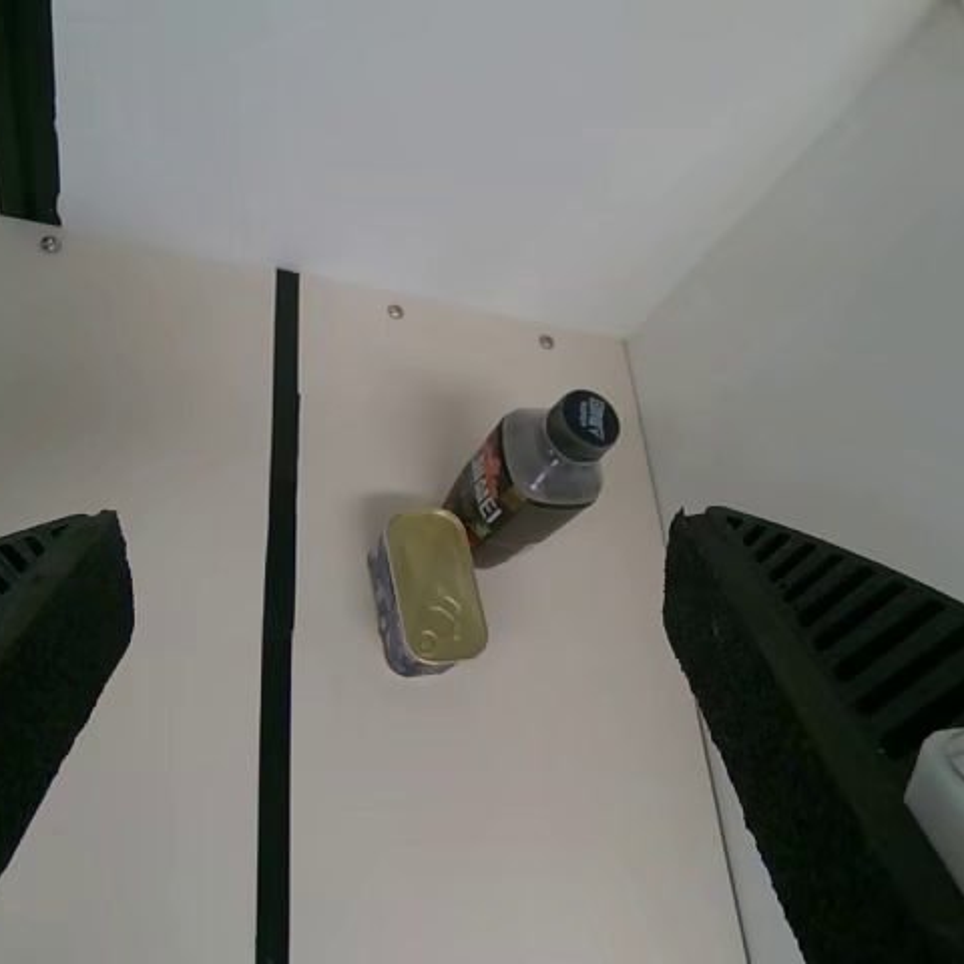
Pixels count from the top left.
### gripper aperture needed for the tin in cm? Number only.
6

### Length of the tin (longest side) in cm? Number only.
10

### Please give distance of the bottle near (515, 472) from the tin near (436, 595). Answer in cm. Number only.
9

